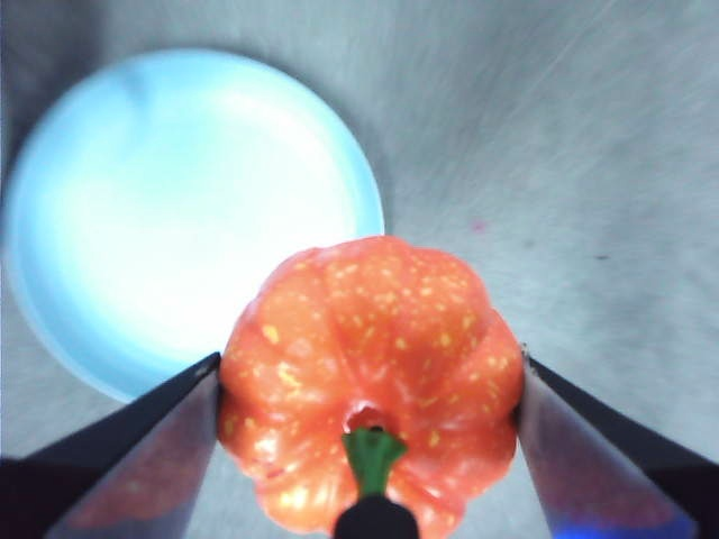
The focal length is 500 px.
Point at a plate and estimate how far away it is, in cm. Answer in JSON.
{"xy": [185, 168], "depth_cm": 29.9}
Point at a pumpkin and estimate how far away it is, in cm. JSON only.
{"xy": [378, 331], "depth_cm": 10.4}
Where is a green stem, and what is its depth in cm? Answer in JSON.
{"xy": [373, 449], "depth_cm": 9.4}
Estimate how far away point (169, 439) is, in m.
0.095
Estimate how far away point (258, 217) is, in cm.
30.7
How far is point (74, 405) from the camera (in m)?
0.301
